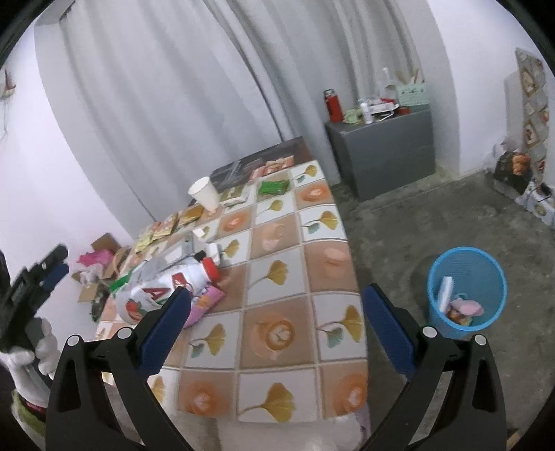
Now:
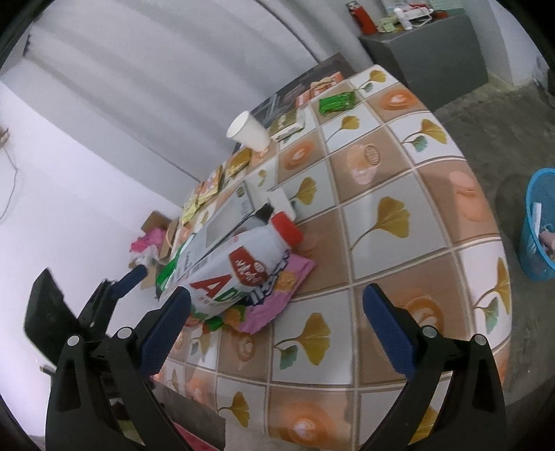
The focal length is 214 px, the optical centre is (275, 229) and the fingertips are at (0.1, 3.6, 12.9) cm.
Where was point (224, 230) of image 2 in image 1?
[170, 261]
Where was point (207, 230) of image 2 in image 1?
[158, 259]
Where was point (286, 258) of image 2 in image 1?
[207, 287]
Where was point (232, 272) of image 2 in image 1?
[172, 286]
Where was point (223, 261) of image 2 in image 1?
[166, 279]
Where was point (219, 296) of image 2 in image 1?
[159, 300]
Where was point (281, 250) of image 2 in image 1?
[205, 281]
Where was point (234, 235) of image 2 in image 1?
[177, 265]
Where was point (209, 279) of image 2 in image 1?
[155, 288]
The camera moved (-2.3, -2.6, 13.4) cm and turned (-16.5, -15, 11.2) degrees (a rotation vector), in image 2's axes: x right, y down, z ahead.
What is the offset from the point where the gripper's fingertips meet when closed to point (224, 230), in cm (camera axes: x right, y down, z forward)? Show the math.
Same point in image 1: (170, 261)
Lens distortion: too large to triangulate
Depth ~ 27.8 cm
Right of the camera ~ -6.8 cm
Down from the camera ~ 0.1 cm
Offset = (right, down, depth) - fingertips = (-6.8, 0.1, 27.8) - (0.1, 3.6, 12.9) = (-6.9, -3.5, 14.9) cm
Would the fingertips close on that exact spot? no
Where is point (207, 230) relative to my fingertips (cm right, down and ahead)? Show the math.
Same point in image 1: (158, 259)
Lens distortion: too large to triangulate
Depth ~ 31.6 cm
Right of the camera ~ -10.4 cm
Down from the camera ~ 0.2 cm
Offset = (right, down, depth) - fingertips = (-10.4, 0.2, 31.6) - (0.1, 3.6, 12.9) = (-10.5, -3.4, 18.7) cm
Would the fingertips close on that exact spot? no
